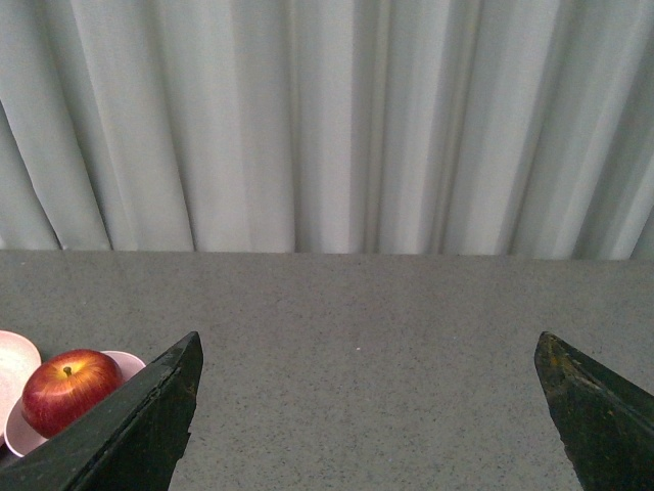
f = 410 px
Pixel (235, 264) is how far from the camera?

About 67.6cm from the camera.

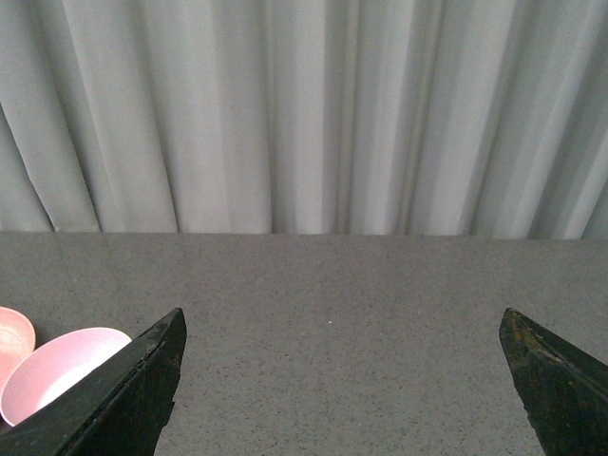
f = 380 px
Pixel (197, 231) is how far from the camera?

About 72.9cm from the camera.

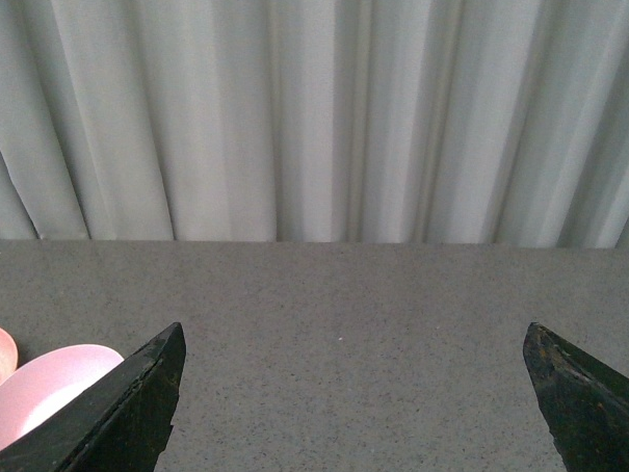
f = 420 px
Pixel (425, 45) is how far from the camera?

About 55.8cm from the camera.

